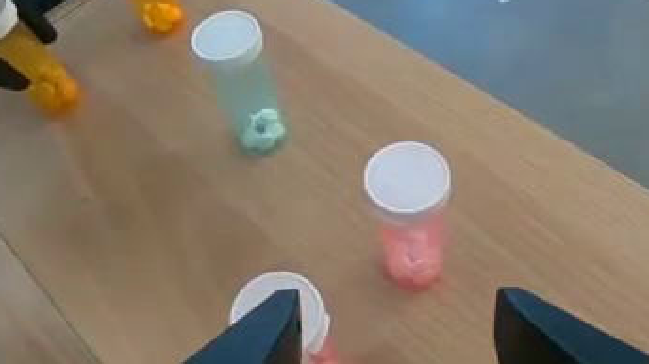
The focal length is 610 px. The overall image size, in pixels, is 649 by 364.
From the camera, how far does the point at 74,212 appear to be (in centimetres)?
27.5

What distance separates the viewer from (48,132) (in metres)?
0.304

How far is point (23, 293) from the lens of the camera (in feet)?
1.414

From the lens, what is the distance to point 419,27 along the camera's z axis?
5.577 feet

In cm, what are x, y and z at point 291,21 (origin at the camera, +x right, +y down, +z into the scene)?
(-1.7, -8.3, 32.3)

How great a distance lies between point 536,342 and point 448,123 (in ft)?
0.634

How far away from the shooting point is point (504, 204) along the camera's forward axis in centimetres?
24.5

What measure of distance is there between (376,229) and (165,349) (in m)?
0.094

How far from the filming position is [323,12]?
323 millimetres

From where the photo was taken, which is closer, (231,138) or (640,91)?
(231,138)

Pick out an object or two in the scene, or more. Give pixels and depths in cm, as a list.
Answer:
- bottle (23,55): 27.6 cm

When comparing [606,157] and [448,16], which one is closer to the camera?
[606,157]

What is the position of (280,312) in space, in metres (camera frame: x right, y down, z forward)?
(-0.007, 0.020, 0.092)

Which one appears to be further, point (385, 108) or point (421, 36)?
point (421, 36)

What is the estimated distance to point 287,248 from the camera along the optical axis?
9.79 inches

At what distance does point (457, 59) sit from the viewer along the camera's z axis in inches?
63.41

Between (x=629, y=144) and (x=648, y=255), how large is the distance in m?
1.303

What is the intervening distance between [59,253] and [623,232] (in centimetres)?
23.1
